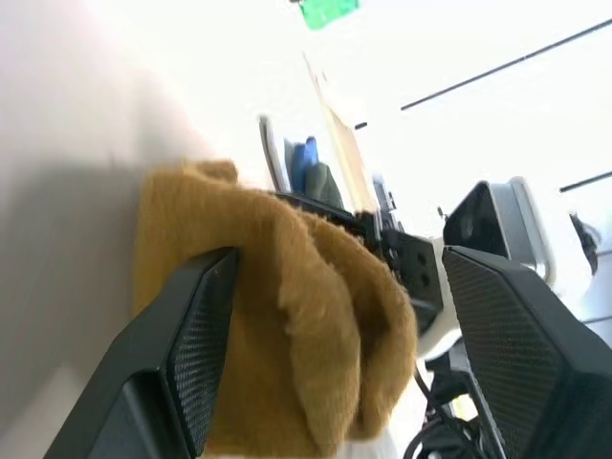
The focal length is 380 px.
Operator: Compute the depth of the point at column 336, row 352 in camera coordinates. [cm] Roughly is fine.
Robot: 9 cm
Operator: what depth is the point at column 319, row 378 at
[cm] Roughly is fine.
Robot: 9 cm
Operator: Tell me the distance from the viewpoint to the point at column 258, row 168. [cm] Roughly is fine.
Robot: 25 cm
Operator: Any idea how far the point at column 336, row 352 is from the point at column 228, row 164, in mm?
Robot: 81 mm
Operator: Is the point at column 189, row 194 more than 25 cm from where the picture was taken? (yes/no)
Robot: no
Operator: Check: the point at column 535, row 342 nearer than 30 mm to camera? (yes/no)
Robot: no
